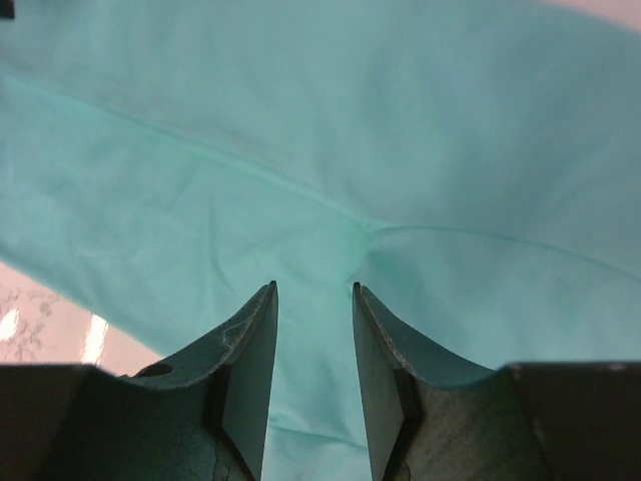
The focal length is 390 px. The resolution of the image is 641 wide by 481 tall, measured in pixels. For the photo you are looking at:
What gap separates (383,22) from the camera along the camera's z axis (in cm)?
21.1

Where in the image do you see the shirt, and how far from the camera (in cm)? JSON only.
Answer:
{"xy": [299, 121], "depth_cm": 23.7}

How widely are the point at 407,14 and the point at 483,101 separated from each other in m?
0.062

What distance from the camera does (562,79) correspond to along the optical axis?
0.195m

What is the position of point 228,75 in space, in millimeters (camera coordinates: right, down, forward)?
(-56, -103, 242)

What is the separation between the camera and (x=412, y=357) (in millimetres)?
82

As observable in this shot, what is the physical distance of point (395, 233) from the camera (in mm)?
239

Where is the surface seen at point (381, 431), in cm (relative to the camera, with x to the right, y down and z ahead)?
(1.4, 4.2, 8.6)

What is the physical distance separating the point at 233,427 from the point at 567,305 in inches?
8.54

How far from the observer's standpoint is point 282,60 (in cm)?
23.0

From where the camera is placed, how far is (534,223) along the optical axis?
21.6 cm

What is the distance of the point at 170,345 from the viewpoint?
313mm

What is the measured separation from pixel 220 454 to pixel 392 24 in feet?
0.712

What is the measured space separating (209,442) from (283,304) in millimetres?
214

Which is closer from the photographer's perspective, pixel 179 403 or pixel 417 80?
pixel 179 403

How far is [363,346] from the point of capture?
0.115m

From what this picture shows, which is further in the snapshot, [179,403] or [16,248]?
[16,248]

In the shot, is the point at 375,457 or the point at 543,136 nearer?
the point at 375,457
